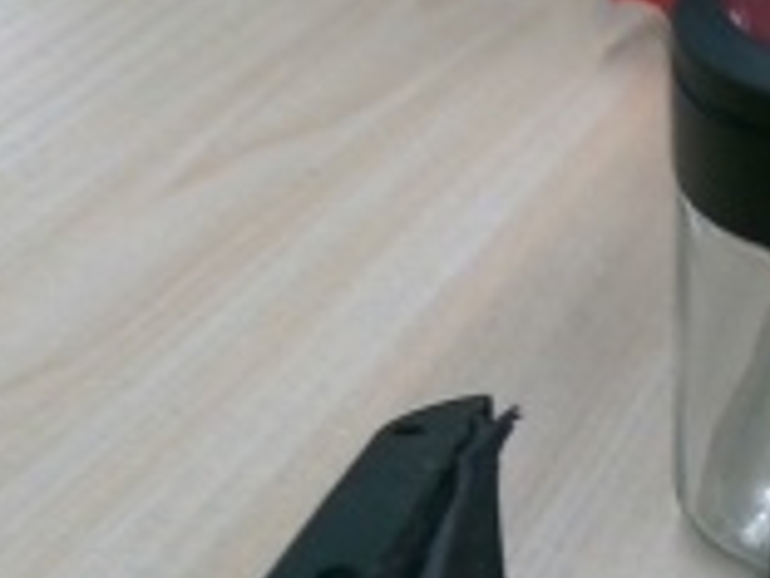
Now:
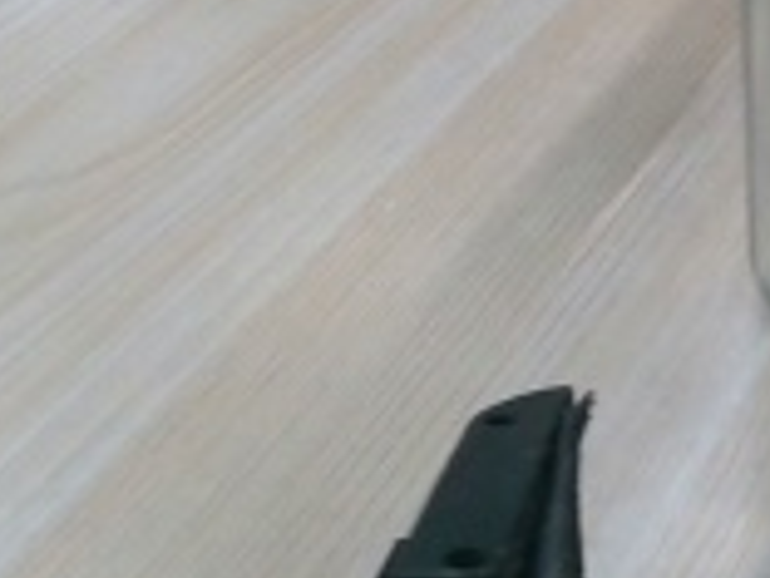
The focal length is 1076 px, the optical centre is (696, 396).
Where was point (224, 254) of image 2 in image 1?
[164, 486]
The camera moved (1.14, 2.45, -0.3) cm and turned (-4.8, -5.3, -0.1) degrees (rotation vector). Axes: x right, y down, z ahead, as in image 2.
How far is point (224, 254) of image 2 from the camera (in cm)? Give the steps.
In image 1: (164, 486)
Lens distortion: small
Corrected for the turn = (164, 486) rotated by (4.8, 5.3, 0.1) degrees = (284, 393)
Disparity in y = 393 − 254 = 139 px
Pixels from centre = 393 − 396 = -3 px
Depth = (focal length × move down − pixels from centre × move ahead) ÷ disparity = (1076 × 2.45 − (-3) × (-0.3)) ÷ 139 = (2636.2 − 0.9) ÷ 139 = 2635.3 ÷ 139 = 19.0 cm
